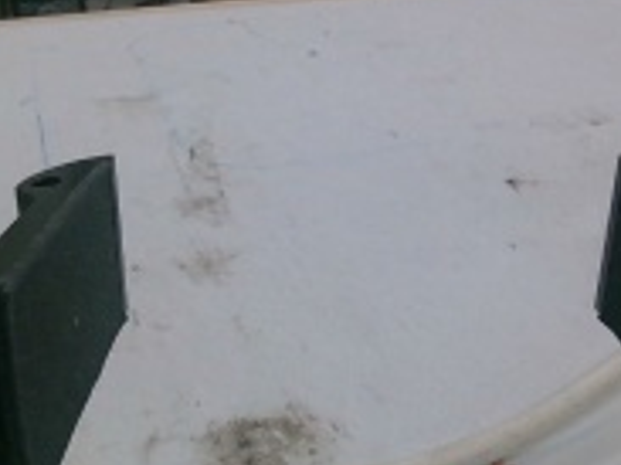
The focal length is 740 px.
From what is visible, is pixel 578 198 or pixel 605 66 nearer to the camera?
pixel 578 198

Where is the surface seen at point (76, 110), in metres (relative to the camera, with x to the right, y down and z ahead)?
(-0.107, -0.056, 0.333)

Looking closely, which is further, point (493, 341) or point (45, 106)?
point (45, 106)

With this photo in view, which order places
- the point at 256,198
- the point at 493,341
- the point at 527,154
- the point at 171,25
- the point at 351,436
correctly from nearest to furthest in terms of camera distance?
the point at 351,436
the point at 493,341
the point at 256,198
the point at 527,154
the point at 171,25

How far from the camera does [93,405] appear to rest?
18.9 centimetres

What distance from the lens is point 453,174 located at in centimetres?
29.2

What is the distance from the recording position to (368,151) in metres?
0.307

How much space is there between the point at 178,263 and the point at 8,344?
170mm

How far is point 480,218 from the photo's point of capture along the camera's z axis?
26.7 cm

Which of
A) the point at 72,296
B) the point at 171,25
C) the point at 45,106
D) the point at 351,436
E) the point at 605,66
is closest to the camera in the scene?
the point at 72,296

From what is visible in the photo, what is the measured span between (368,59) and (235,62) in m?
0.071

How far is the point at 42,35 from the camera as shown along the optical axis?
413 millimetres

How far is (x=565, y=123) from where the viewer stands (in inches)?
13.15

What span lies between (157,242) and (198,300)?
0.115ft

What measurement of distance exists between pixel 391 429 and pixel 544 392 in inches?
1.73

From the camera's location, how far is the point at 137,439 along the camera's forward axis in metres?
0.181

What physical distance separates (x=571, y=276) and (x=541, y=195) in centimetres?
5.1

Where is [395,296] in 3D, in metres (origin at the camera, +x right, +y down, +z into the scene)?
(0.026, 0.020, 0.229)

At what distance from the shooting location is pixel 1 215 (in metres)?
0.261

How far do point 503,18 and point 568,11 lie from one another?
0.154 feet

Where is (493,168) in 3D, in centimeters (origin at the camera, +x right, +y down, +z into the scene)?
(7.4, -2.6, 29.8)

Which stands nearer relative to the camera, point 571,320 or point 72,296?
point 72,296

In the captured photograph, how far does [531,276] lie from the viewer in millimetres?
240
